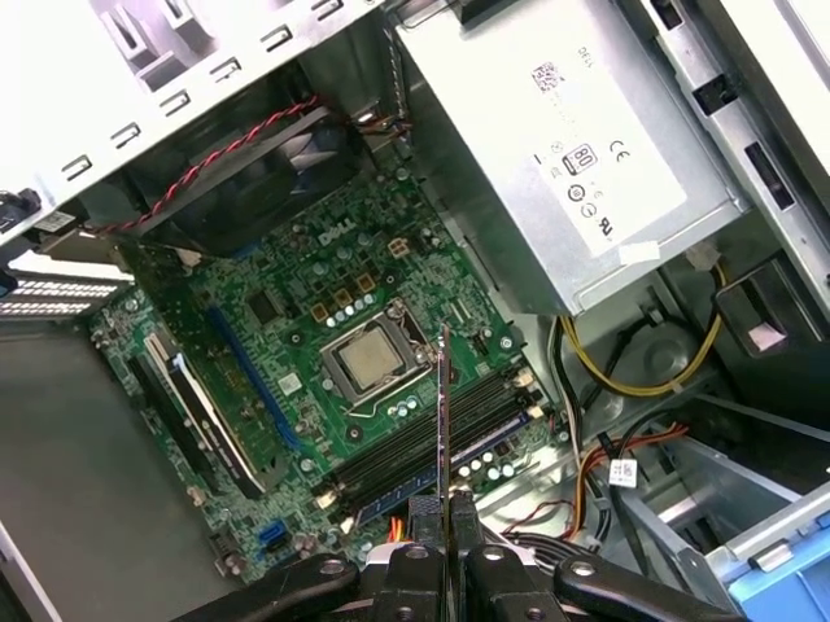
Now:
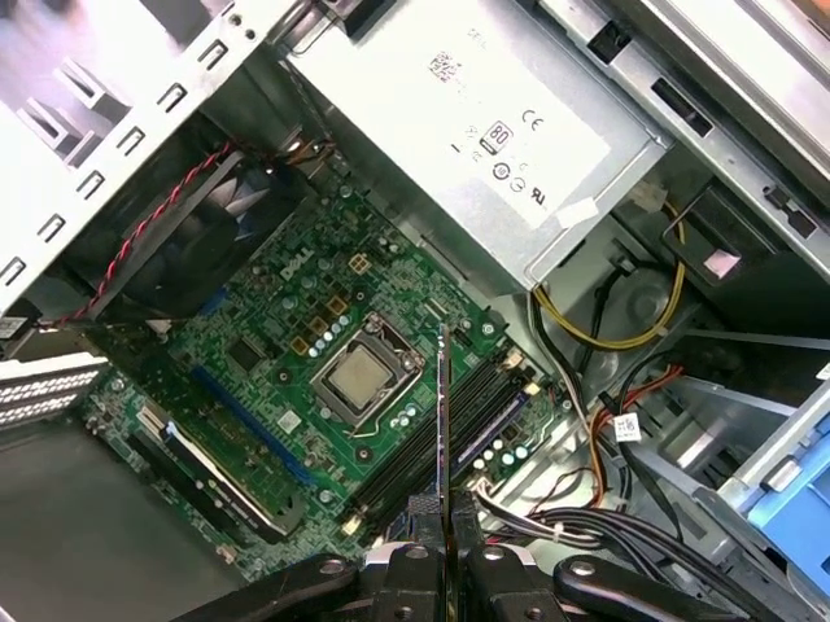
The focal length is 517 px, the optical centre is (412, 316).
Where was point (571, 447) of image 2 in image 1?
[556, 478]
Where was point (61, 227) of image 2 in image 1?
[135, 137]
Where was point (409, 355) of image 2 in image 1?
[423, 349]
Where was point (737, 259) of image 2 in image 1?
[782, 337]
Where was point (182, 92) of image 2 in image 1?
[287, 35]
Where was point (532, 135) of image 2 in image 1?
[615, 165]
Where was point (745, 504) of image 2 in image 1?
[728, 575]
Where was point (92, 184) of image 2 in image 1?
[177, 103]
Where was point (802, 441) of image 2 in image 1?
[800, 528]
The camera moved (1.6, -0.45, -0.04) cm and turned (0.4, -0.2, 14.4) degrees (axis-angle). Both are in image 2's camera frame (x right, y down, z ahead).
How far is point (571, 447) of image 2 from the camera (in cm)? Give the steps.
Same point in image 1: (556, 478)
Lens distortion: small
With the camera's turn undone = (556, 478) rotated by (-0.4, 0.2, -14.4) degrees = (595, 441)
Shift in x = 595 − 571 = 24 px
Pixels from centre = 595 − 412 = 183 px
Depth = (focal length × move right − pixels from centre × move ahead) / shift = (517 × 1.6 − 183 × (-0.04)) / 24 = (827.2 − (-7.32)) / 24 = 834.52 / 24 = 34.8 cm
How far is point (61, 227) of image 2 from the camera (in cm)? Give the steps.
Same point in image 1: (135, 137)
Lens distortion: small
With the camera's turn undone = (135, 137) rotated by (-0.4, 0.2, -14.4) degrees = (103, 215)
Shift in x = 103 − 61 = 42 px
Pixels from centre = 103 − 412 = -309 px
Depth = (focal length × move right − pixels from centre × move ahead) / shift = (517 × 1.6 − (-309) × (-0.04)) / 42 = (827.2 − 12.36) / 42 = 814.84 / 42 = 19.4 cm
